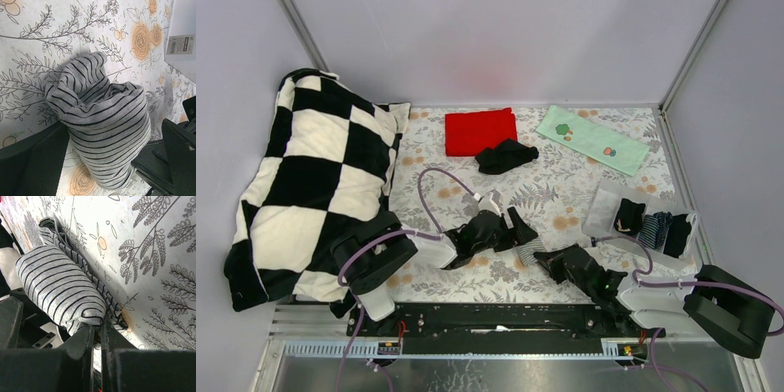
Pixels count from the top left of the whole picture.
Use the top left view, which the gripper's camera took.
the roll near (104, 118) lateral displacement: 8 mm to the left
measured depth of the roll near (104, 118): 119 mm
